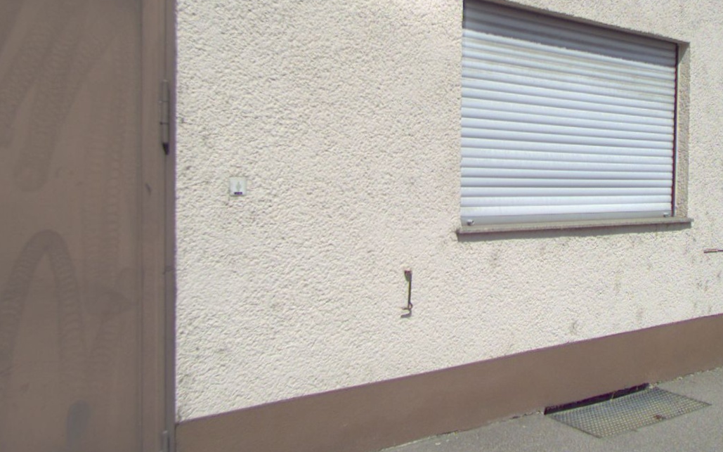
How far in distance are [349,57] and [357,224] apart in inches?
31.1

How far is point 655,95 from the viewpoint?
15.9ft

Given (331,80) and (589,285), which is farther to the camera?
(589,285)

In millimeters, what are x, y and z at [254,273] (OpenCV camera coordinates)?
(-469, 200, 3212)

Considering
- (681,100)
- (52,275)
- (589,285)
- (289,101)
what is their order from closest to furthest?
(52,275)
(289,101)
(589,285)
(681,100)

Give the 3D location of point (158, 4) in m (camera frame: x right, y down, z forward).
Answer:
(-0.80, -0.85, 2.86)

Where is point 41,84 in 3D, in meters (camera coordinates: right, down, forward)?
(-1.18, -0.51, 2.73)

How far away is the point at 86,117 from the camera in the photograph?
280 cm

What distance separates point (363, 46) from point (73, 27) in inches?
51.8

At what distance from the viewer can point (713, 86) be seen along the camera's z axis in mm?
5020

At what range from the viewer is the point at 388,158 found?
3.57 metres

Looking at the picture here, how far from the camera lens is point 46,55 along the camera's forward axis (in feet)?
8.84

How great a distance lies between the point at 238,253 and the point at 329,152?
0.64 meters

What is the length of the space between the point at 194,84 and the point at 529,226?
2045 mm

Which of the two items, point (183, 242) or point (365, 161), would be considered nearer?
point (183, 242)

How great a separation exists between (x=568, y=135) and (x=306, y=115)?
1934 mm

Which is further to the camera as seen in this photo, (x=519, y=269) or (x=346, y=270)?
(x=519, y=269)

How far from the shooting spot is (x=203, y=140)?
3063mm

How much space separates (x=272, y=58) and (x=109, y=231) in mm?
1012

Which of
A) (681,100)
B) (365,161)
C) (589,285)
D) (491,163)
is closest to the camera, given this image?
(365,161)

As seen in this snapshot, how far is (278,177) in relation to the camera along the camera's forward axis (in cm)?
326

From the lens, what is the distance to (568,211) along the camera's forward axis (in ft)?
14.5

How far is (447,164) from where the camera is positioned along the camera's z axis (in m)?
3.77
